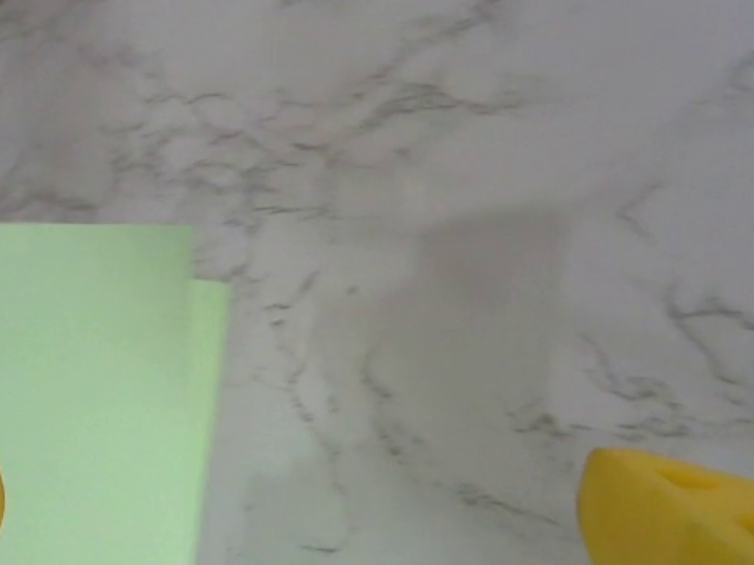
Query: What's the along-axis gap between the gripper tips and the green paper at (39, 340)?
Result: In the pointing direction, the distance still to close between the jaws and the green paper at (39, 340) is 6.1 cm.
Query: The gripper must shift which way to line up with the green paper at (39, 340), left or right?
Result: The lateral correction needed for the green paper at (39, 340) is to the left.
